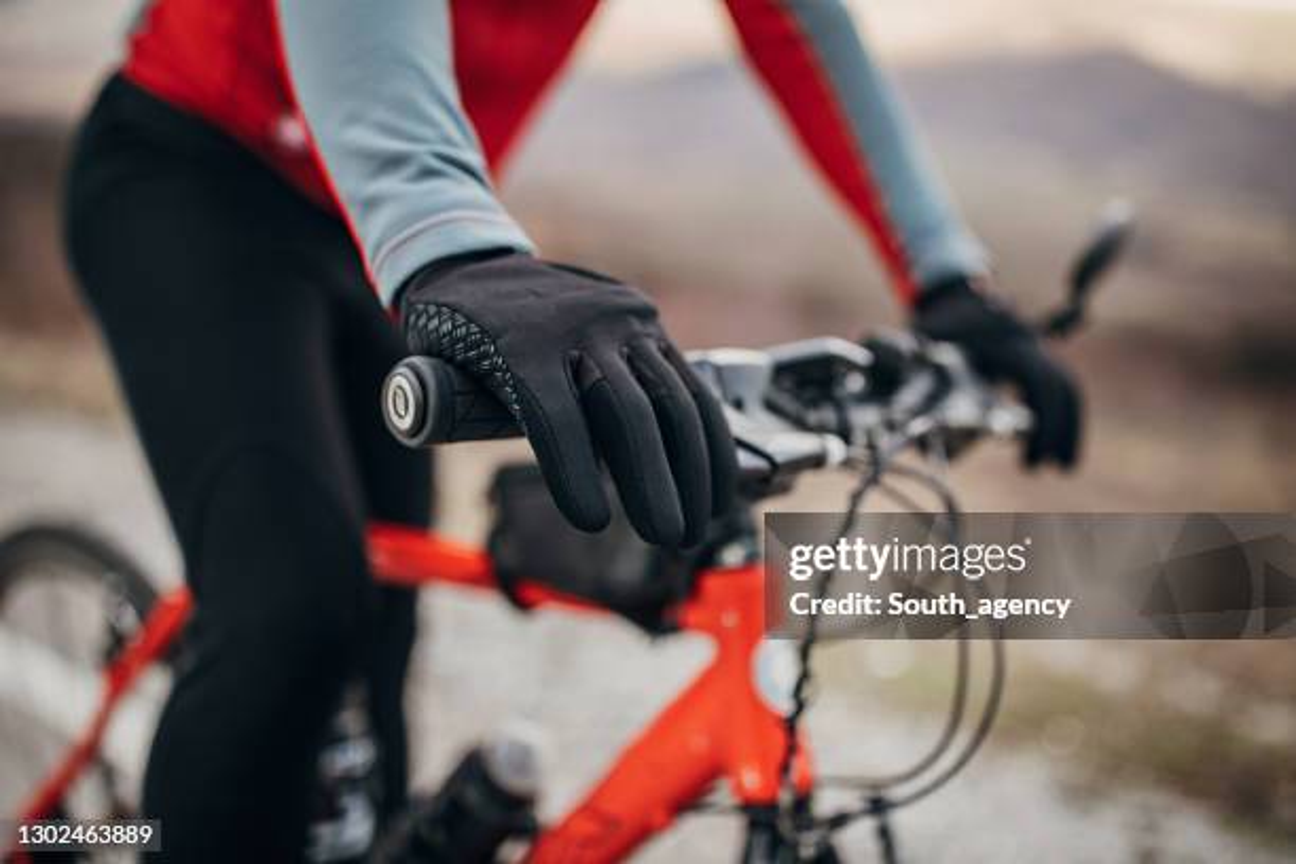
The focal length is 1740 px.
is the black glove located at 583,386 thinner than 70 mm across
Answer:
no
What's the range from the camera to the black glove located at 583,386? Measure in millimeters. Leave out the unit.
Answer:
836
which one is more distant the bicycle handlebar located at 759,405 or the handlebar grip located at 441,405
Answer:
bicycle handlebar
